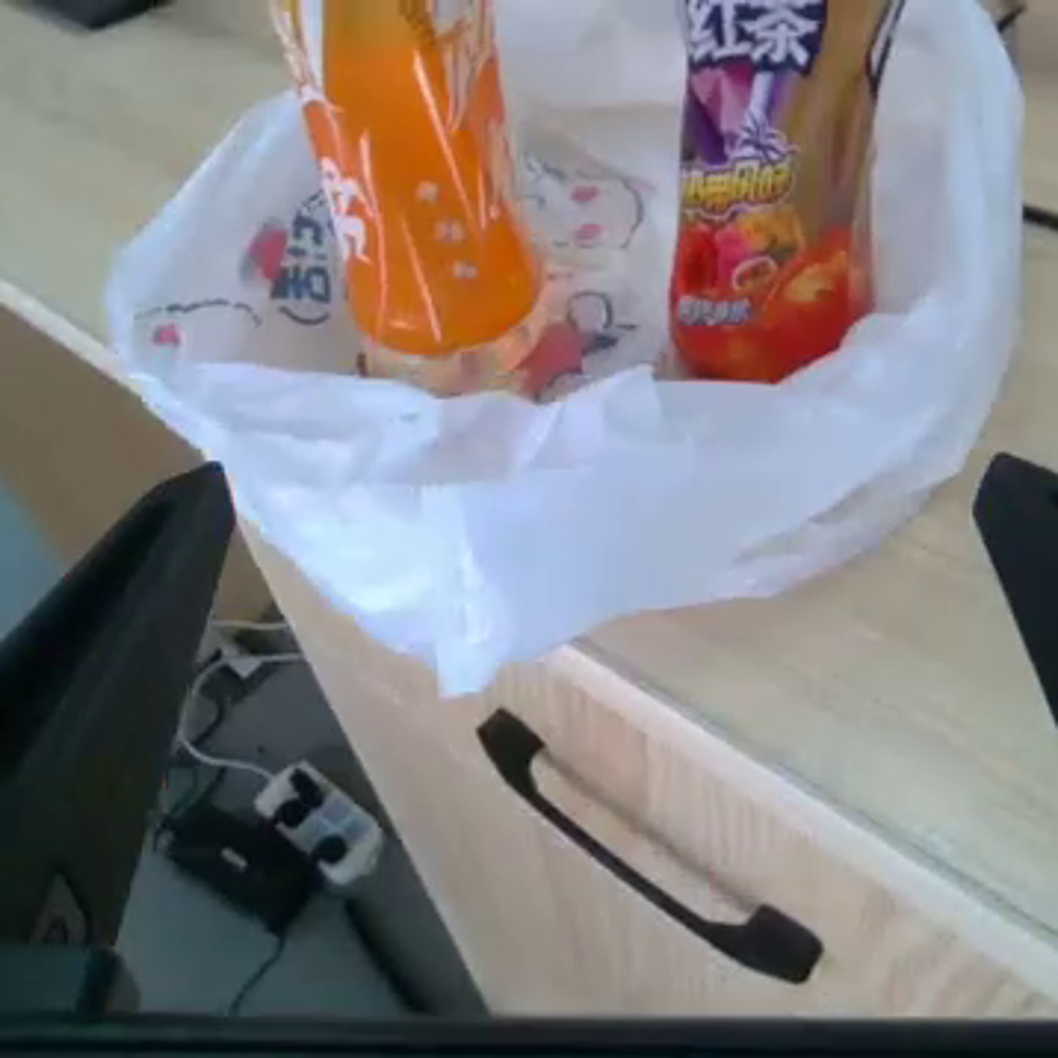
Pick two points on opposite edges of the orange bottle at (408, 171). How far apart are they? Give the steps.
True size: about 5.5 cm
Edges: (328, 185), (511, 154)
Size in pixels = sqrt((511 - 328)^2 + (185 - 154)^2) = 186 px
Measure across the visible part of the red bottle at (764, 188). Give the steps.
True size: about 4.9 cm
Edges: (680, 184), (863, 193)
Size in pixels = sqrt((863 - 680)^2 + (193 - 184)^2) = 183 px
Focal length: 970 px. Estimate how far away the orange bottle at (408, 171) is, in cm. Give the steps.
Distance = focal length * true size / size in pixels = 970 * 5.5 / 186 = 28.7 cm
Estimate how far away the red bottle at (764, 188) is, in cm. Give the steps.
Distance = focal length * true size / size in pixels = 970 * 4.9 / 183 = 26.0 cm
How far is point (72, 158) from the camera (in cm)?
50.2
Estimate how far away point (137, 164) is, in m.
0.49
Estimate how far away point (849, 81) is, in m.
0.23
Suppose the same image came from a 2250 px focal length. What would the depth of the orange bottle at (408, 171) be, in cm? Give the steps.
Distance = focal length * true size / size in pixels = 2250 * 5.5 / 186 = 66.5 cm
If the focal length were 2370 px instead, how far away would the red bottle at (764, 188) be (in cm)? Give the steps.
Distance = focal length * true size / size in pixels = 2370 * 4.9 / 183 = 63.5 cm
